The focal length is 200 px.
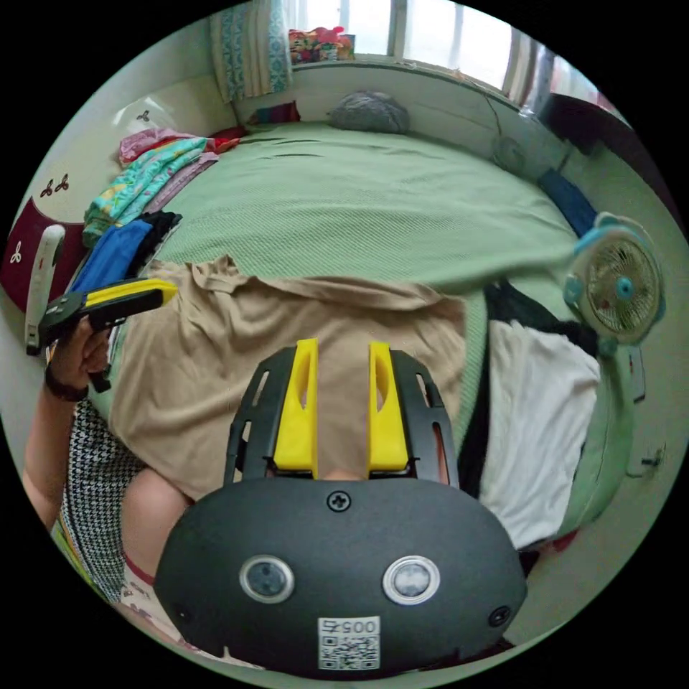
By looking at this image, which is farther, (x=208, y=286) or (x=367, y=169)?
(x=367, y=169)

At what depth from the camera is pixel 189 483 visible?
19.2 cm

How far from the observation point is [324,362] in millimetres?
245

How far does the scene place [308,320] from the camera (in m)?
0.250

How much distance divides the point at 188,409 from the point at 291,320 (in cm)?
19.0

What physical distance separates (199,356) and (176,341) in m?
0.059

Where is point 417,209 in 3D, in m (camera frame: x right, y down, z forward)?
(0.150, -0.292, 0.350)

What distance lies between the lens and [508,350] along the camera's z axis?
0.201 meters

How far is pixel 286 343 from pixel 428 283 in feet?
0.683

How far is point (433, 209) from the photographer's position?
357mm

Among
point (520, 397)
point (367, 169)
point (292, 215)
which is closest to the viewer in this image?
point (520, 397)

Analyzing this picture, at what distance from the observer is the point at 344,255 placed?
1.003 ft

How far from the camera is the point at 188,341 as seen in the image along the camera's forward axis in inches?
9.73

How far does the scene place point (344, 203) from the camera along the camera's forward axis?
13.78 inches

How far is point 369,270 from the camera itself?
290mm

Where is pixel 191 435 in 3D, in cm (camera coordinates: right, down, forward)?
(-20.9, 11.6, 20.8)

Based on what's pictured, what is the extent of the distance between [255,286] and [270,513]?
0.952 feet

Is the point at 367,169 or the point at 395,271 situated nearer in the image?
the point at 395,271

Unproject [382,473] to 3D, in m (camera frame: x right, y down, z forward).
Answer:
(0.012, 0.042, 0.060)

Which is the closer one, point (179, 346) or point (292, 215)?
point (179, 346)

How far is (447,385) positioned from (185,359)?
0.365 m

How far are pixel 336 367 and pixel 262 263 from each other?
217 millimetres

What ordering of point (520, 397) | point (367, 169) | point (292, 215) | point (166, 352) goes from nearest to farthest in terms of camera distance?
point (520, 397) < point (166, 352) < point (292, 215) < point (367, 169)
